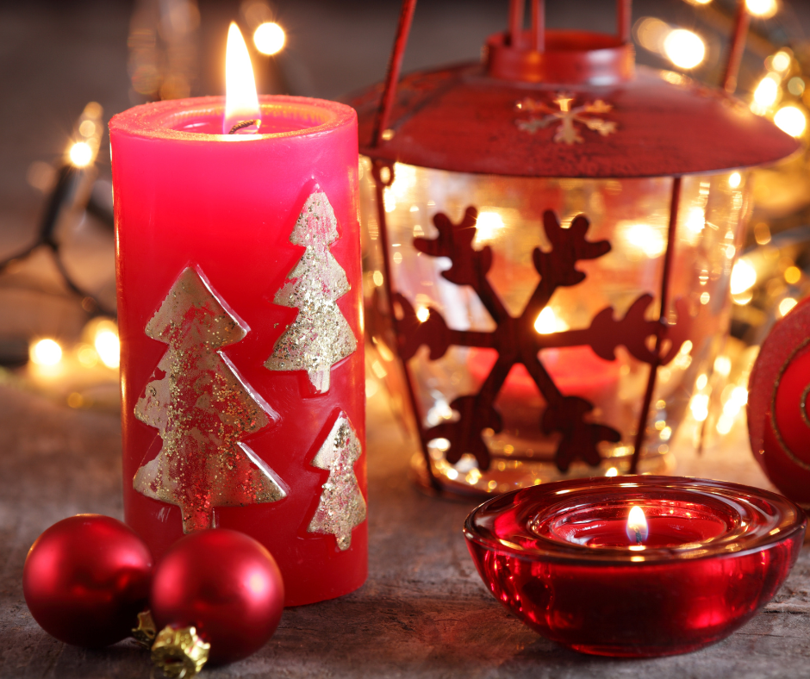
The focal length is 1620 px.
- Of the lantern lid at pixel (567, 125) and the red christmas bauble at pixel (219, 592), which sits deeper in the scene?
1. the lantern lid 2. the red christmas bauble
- 1
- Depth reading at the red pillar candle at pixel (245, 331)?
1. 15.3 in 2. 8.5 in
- 1
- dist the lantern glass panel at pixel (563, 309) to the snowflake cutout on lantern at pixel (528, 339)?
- 1.0 in.
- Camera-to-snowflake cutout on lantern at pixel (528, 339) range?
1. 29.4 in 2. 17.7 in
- 2
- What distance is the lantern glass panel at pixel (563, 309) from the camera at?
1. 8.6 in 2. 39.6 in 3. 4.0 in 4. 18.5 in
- 4
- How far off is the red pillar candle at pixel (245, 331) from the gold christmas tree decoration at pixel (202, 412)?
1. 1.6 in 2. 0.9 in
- 2
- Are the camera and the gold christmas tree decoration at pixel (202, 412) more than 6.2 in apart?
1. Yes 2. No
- 1
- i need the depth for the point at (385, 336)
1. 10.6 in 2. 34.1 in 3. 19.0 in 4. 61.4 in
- 3
